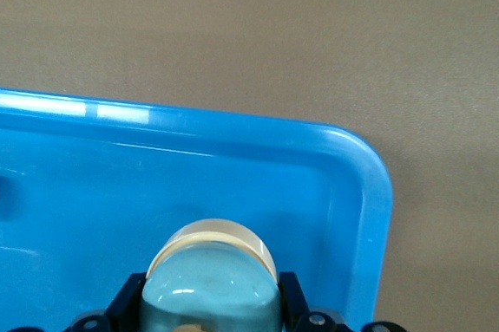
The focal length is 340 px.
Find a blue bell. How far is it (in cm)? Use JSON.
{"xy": [212, 296], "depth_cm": 11.9}
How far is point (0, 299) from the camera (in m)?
0.226
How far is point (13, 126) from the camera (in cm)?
20.8
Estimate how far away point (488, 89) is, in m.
0.178
